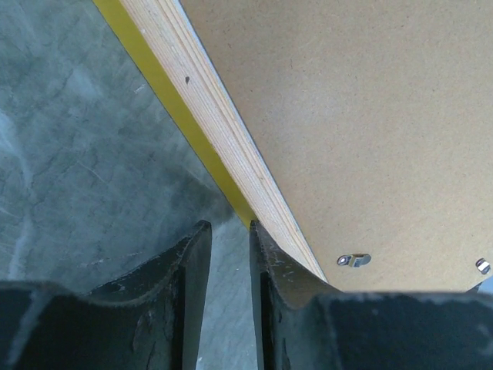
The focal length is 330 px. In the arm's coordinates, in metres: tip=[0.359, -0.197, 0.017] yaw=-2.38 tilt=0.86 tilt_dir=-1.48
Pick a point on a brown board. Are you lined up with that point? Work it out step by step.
Brown board: pixel (400, 96)
Spot straight below the gripper: (217, 220)
Gap right in the picture: about 0.132 m
Gap up in the picture: about 0.059 m
Picture right, in the arm's axes = (cos(yaw), sin(yaw)) = (cos(-2.38), sin(-2.38)) = (-0.724, -0.690)
Picture up, in the arm's axes = (-sin(yaw), cos(yaw)) = (0.690, -0.724)
Move = gap right * picture right + gap up * picture up = 0.132 * (-0.724, -0.690) + 0.059 * (0.690, -0.724) = (-0.055, -0.134) m
New position = tip + move = (0.359, -0.197) + (-0.055, -0.134) = (0.304, -0.331) m
Length of the move = sqrt((-0.055)^2 + (-0.134)^2) = 0.145 m
Lined up (within 0.02 m)? 0.145 >= 0.02, so no
